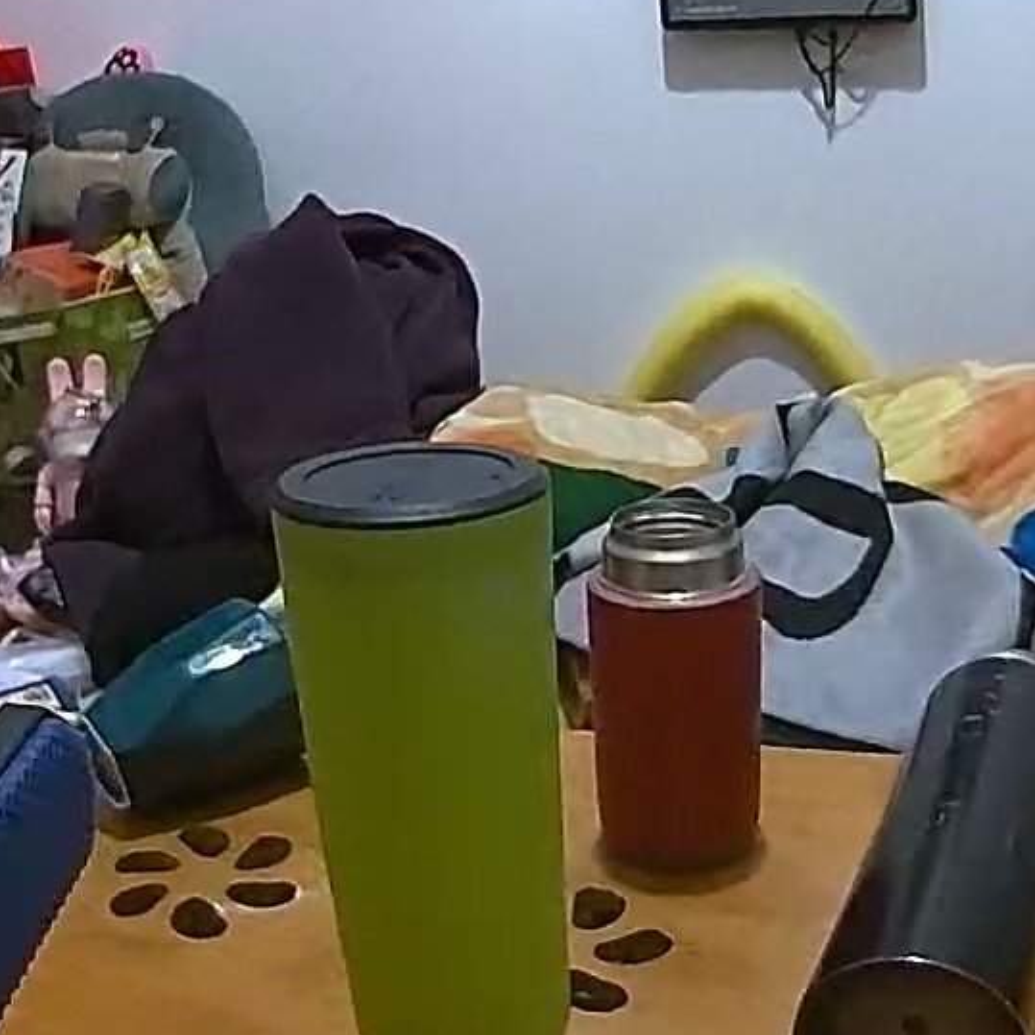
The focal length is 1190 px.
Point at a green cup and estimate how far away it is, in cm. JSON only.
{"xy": [409, 550], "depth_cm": 24.8}
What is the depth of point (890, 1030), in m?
0.278
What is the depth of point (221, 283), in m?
1.220
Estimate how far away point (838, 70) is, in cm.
183.1
